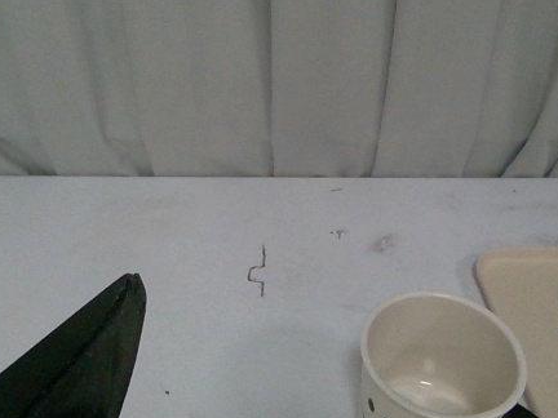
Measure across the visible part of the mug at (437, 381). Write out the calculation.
Physical size ~ 9.1 cm
Edge pixels: (361, 381), (526, 381)
Size in pixels = 526 - 361 = 165 px
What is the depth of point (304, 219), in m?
0.556
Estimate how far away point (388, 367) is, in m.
0.369
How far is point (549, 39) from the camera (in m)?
0.523
